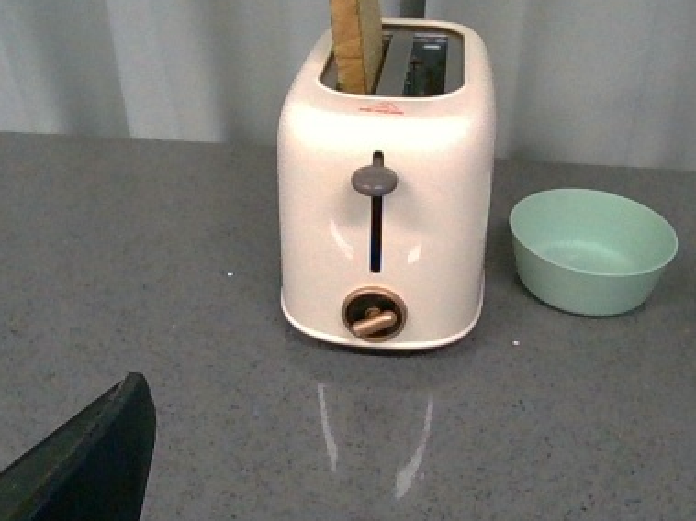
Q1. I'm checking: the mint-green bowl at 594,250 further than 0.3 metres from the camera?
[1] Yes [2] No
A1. 1

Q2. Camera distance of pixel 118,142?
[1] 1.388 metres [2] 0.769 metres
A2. 2

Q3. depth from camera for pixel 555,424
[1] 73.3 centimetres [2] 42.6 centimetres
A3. 2

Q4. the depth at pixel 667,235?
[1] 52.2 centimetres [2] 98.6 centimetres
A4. 1

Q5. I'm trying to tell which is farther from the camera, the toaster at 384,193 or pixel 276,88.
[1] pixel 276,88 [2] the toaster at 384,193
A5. 1

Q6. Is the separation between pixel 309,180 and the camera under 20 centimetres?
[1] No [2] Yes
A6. 1

